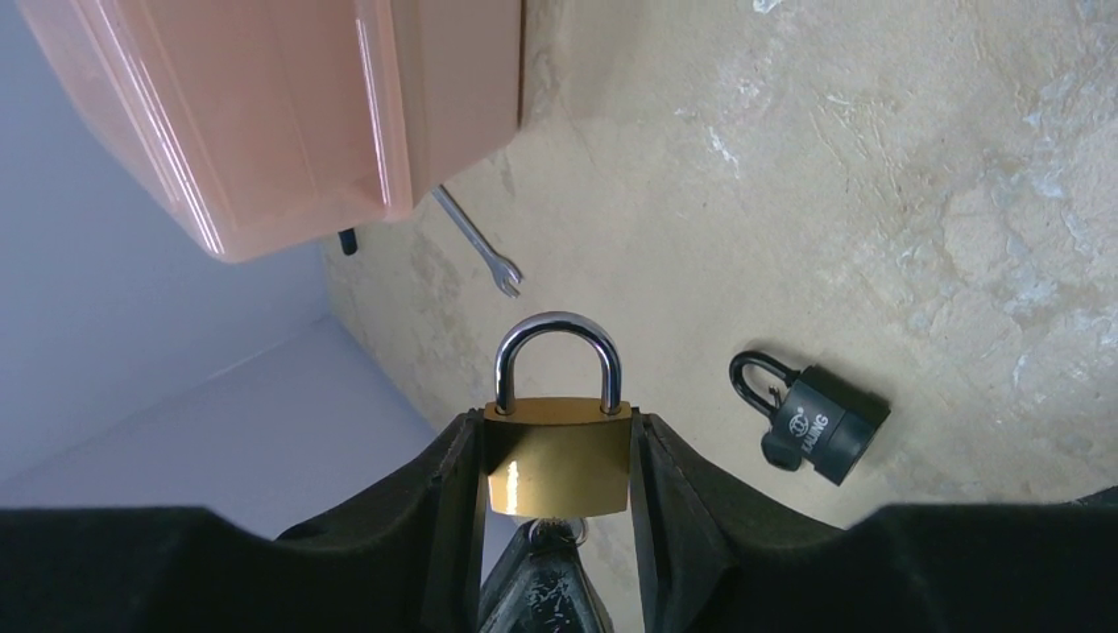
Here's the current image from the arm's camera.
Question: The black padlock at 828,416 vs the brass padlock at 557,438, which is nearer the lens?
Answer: The brass padlock is closer to the camera.

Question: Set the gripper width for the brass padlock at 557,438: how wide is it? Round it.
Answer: I'd put it at 0.04 metres.

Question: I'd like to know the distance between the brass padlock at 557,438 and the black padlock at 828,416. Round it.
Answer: That's roughly 0.22 metres.

